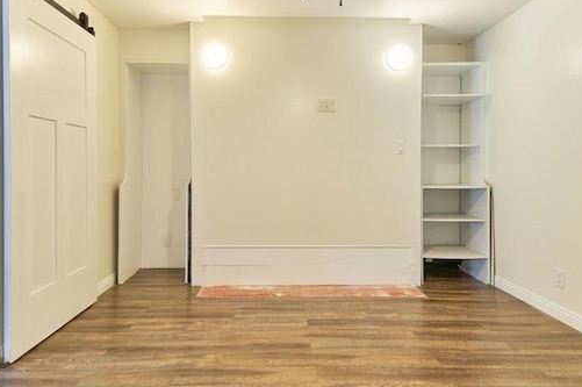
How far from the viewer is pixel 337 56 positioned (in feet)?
11.6

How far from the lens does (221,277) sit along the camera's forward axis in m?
3.58

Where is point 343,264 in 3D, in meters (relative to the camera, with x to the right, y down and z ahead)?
(0.47, 0.64, 3.62)

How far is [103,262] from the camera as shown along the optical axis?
3.45 m

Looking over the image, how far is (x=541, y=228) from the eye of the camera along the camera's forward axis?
301cm

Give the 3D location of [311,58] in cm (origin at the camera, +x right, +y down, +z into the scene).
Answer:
(18, -119, 353)

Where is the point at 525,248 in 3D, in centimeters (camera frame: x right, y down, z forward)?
(186, 43, 322)

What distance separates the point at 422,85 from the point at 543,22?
118 centimetres

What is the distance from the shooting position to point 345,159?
359cm

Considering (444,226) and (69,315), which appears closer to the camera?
(69,315)

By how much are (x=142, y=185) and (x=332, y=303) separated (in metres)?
2.32

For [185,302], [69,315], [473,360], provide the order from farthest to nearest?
[185,302] → [69,315] → [473,360]

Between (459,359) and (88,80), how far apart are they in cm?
303

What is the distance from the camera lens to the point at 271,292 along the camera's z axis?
3.40m

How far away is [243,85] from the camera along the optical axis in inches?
138

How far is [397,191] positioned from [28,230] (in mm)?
2816

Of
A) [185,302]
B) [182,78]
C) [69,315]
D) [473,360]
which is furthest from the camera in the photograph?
[182,78]

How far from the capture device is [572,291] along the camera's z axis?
2.72 meters

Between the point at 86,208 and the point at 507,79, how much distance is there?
3.53 meters

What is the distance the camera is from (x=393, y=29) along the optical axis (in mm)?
3536

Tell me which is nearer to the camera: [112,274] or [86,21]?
[86,21]

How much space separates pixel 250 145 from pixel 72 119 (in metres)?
1.42

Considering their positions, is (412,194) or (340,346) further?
(412,194)
